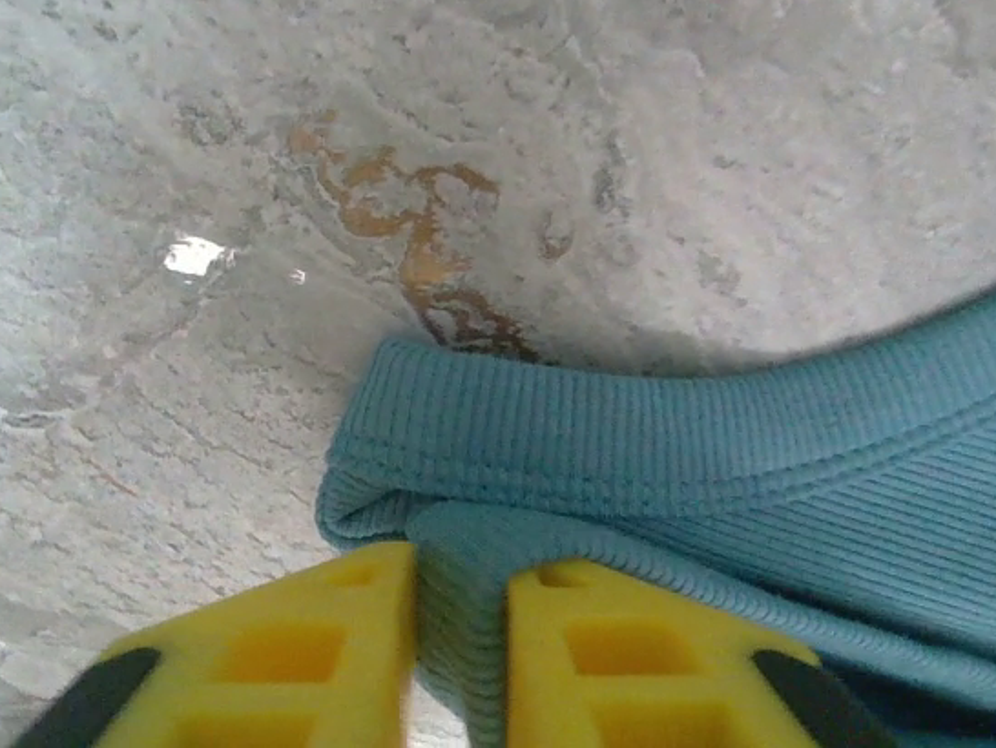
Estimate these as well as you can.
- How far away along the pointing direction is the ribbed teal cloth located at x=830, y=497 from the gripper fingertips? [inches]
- 0.6 in
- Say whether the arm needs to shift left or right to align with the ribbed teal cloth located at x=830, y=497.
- right
